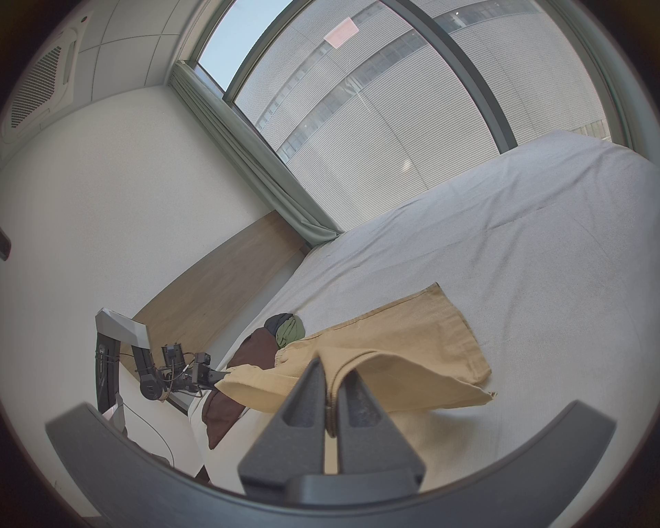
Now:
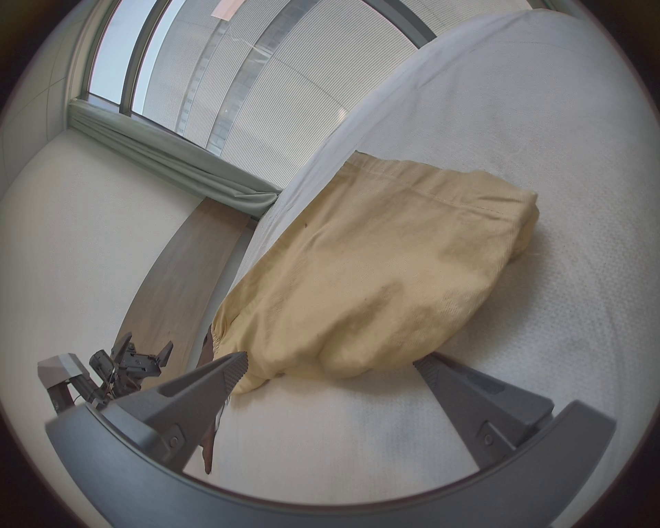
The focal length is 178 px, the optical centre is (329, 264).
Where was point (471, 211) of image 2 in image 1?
[471, 363]
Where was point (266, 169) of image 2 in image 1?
[335, 209]
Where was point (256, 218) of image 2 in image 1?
[310, 245]
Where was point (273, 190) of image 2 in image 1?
[334, 228]
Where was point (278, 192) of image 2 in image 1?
[338, 232]
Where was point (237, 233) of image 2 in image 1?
[290, 253]
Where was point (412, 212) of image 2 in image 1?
[451, 349]
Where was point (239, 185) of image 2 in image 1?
[308, 213]
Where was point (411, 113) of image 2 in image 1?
[475, 261]
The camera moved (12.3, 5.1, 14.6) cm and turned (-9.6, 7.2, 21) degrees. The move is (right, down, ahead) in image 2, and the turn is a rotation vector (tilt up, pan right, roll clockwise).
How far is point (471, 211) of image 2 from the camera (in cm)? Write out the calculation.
Match in image 1: (471, 363)
Lens distortion: too large to triangulate
Estimated depth: about 6.8 cm
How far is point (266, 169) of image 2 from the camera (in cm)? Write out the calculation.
Match in image 1: (335, 209)
Lens distortion: too large to triangulate
Estimated depth: about 111.9 cm
